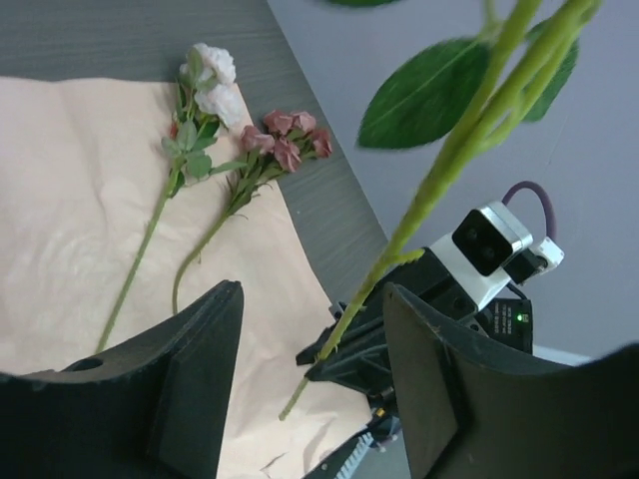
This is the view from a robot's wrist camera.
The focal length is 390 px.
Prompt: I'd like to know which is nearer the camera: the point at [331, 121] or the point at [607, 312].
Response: The point at [607, 312]

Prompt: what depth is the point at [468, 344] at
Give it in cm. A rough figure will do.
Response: 9 cm

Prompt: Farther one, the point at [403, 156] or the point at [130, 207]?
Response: The point at [403, 156]

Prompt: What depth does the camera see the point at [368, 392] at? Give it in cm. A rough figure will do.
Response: 27 cm

